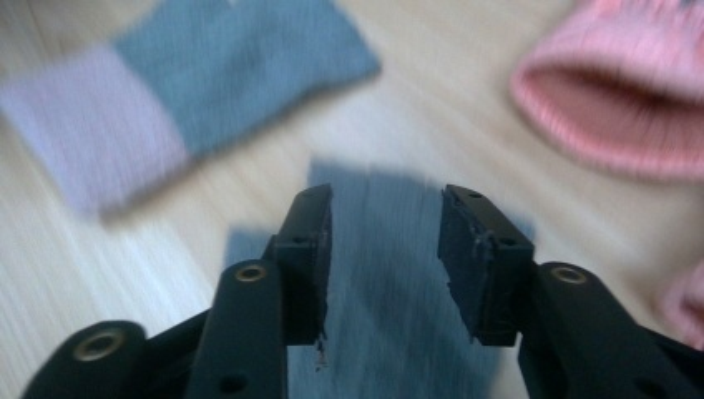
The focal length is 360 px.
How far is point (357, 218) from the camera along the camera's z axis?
0.151m

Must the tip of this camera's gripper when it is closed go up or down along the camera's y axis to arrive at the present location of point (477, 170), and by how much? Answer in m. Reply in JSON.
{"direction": "up", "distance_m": 0.019}

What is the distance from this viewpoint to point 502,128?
16.9 centimetres

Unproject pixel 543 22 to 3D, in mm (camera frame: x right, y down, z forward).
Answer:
(104, -95, 193)

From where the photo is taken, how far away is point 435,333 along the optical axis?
13.4cm

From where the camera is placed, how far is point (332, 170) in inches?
6.41

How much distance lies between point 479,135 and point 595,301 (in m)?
0.119

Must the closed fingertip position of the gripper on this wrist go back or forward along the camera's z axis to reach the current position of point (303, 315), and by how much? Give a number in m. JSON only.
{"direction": "back", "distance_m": 0.038}

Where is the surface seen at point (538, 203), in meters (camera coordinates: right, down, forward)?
(0.081, 0.002, 0.155)

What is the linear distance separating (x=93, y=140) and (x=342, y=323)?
126mm

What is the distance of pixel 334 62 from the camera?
0.176 m

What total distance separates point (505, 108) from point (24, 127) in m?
0.213

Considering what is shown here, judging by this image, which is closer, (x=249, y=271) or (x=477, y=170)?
(x=249, y=271)

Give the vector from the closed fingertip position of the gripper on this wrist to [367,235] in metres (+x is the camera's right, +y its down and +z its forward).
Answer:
(-0.002, 0.008, 0.035)

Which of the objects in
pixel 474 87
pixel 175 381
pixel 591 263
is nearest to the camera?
pixel 175 381

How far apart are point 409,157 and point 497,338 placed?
100 mm

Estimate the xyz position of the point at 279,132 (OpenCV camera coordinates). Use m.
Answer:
(-0.034, -0.032, 0.171)

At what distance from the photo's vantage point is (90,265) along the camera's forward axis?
0.488 feet

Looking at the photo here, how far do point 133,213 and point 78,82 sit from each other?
0.067 m

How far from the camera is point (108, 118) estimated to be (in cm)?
15.4

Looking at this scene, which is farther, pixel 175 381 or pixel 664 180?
pixel 664 180

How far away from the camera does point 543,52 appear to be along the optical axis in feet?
0.466

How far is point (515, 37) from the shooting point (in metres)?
0.190

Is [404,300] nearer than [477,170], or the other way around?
[404,300]

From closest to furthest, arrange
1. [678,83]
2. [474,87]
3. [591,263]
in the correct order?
[678,83] < [591,263] < [474,87]

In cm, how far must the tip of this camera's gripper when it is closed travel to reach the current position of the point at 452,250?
2.5

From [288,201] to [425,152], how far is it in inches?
2.61
